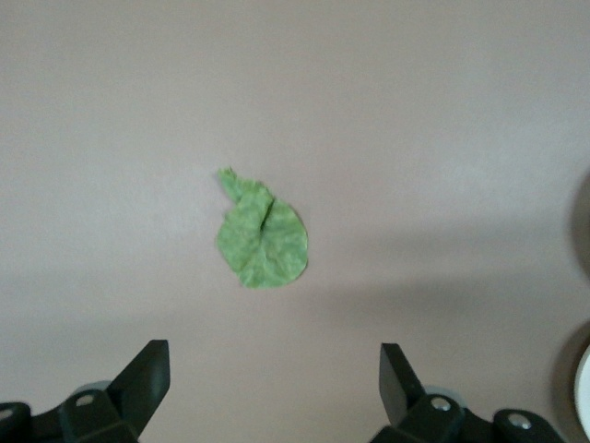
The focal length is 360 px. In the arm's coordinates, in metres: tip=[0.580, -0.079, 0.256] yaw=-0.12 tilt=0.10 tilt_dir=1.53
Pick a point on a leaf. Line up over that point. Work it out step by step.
Leaf: pixel (261, 235)
Spot straight below the gripper: (291, 281)
Error right in the picture ~ -0.035 m
Error up in the picture ~ 0.054 m
Picture right, in the arm's axes = (cos(yaw), sin(yaw)) = (cos(-0.12), sin(-0.12)) = (0.993, -0.120)
Picture up, in the arm's axes = (-sin(yaw), cos(yaw)) = (0.120, 0.993)
Move = error right * picture right + error up * picture up = -0.035 * (0.993, -0.120) + 0.054 * (0.120, 0.993) = (-0.028, 0.058) m
New position = tip + move = (0.580, -0.079) + (-0.028, 0.058) = (0.552, -0.021) m
Distance to move = sqrt((-0.028)**2 + 0.058**2) = 0.064 m
Lined up already (within 0.02 m)? 0.064 >= 0.02, so no
